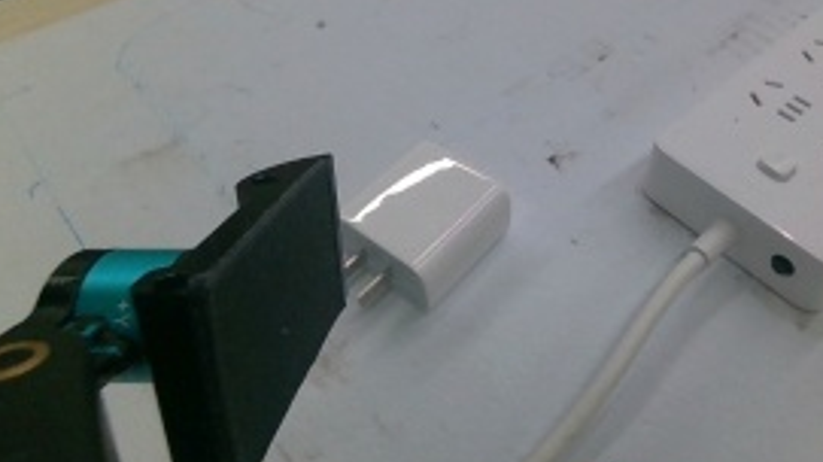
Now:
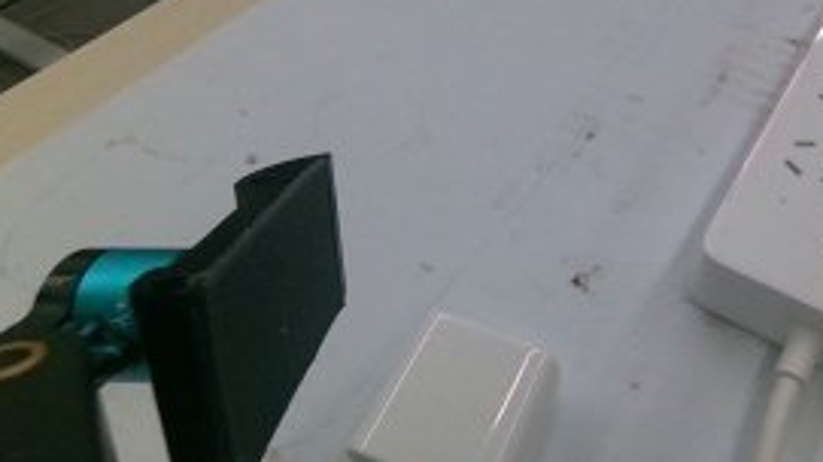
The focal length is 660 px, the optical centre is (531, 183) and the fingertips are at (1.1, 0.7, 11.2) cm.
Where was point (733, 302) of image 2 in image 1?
[673, 194]
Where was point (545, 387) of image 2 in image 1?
[495, 212]
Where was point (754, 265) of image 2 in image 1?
[695, 162]
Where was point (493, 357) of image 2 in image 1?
[464, 185]
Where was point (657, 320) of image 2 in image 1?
[609, 201]
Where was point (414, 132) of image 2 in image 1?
[456, 28]
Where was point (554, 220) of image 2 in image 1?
[549, 113]
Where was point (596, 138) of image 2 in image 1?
[606, 61]
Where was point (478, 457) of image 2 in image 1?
[425, 239]
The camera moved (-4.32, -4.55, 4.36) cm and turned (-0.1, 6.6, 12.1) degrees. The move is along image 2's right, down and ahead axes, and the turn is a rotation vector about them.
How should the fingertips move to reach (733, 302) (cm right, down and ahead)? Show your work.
Match in image 1: (673, 194)
Lens distortion: small
Corrected for the turn = (673, 194) rotated by (0.1, -6.6, -12.1) degrees = (595, 171)
Parallax in x = 595 - 733 = -138 px
Pixels from centre = 595 - 531 = 64 px
Depth = (focal length · move right - pixels from centre · move ahead) / parallax = (660 · (-4.32) - 64 · 4.36) / (-138) = (-2851.2 - 279.04) / (-138) = -3130.24 / (-138) = 22.7 cm
Right of the camera = (x - centre x) · depth / focal length = (733 - 531) · 22.7 / 660 = 6.9 cm
Down from the camera = (y - centre y) · depth / focal length = (302 - 183) · 22.7 / 660 = 4.1 cm
Offset = (right, down, depth) - fingertips = (6.9, 4.1, 22.7) - (1.1, 0.7, 11.2) = (5.8, 3.4, 11.5) cm
Between the fingers? no
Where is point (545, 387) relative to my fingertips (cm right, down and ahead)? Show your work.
Match in image 1: (495, 212)
Lens distortion: small
Corrected for the turn = (495, 212) rotated by (0.1, -6.6, -12.1) degrees = (425, 226)
Parallax in y = 226 - 387 = -161 px
Pixels from centre = 226 - 183 = 43 px
Depth = (focal length · move down - pixels from centre · move ahead) / parallax = (660 · (-4.55) - 43 · 4.36) / (-161) = (-3003 - 187.48) / (-161) = -3190.48 / (-161) = 19.8 cm
Right of the camera = (x - centre x) · depth / focal length = (545 - 531) · 19.8 / 660 = 0.4 cm
Down from the camera = (y - centre y) · depth / focal length = (387 - 183) · 19.8 / 660 = 6.1 cm
Offset = (right, down, depth) - fingertips = (0.4, 6.1, 19.8) - (1.1, 0.7, 11.2) = (-0.7, 5.4, 8.6) cm
Between the fingers? no
